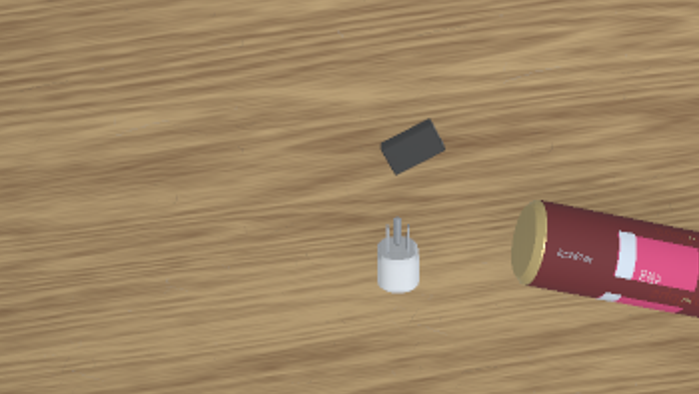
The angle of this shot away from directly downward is 23 deg.
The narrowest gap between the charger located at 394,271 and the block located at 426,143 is 2.9 cm.
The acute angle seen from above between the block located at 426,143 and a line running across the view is 29 deg.
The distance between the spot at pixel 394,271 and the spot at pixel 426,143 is 8.0 cm.
